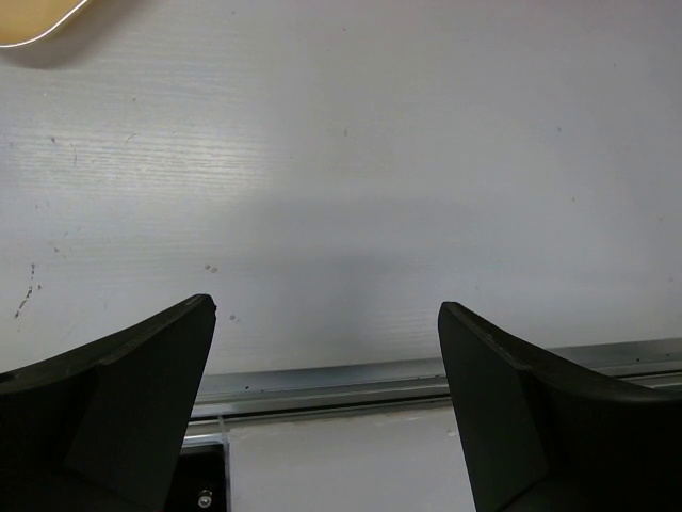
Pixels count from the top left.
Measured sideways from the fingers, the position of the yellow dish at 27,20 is 19cm to the left.
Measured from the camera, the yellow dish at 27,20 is 26cm away.
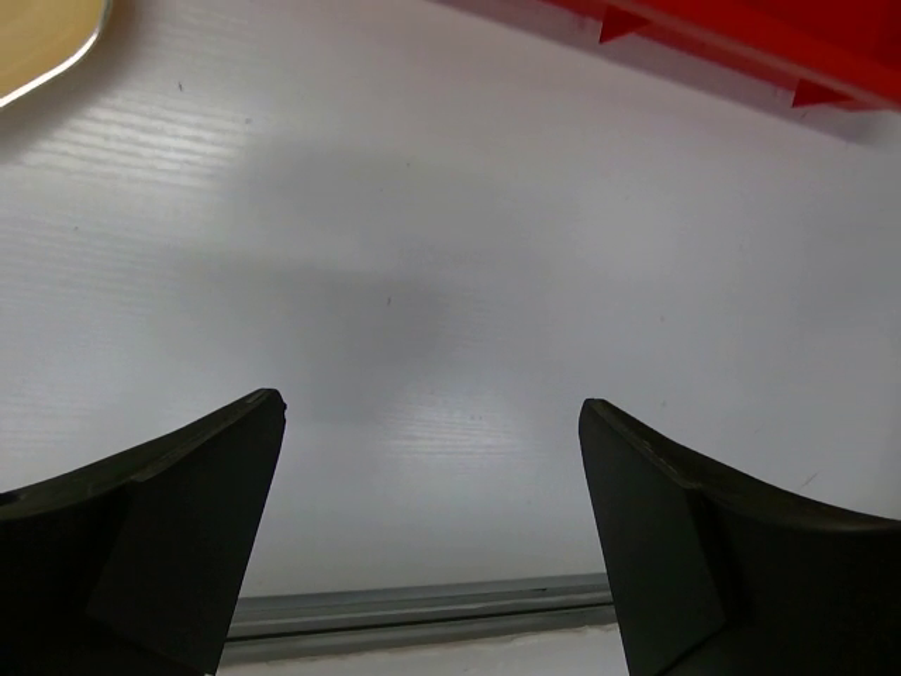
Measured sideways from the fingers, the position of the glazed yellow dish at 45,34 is 16cm to the left.
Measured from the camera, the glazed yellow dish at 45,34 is 22cm away.
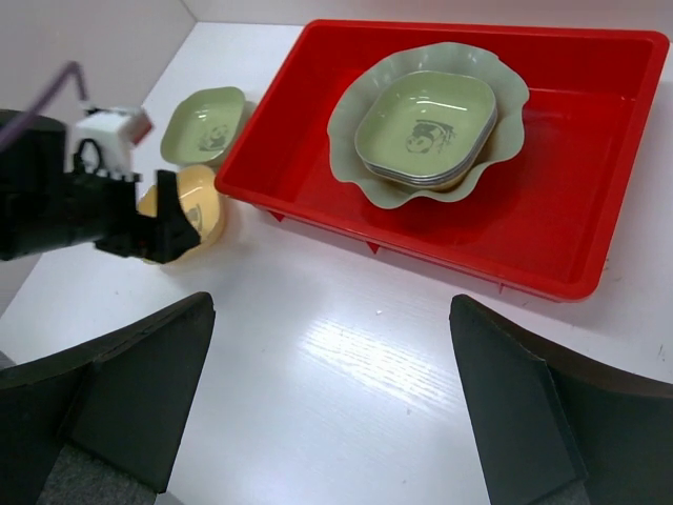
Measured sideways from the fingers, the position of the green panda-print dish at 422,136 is 10cm to the right.
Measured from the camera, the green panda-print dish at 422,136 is 50cm away.
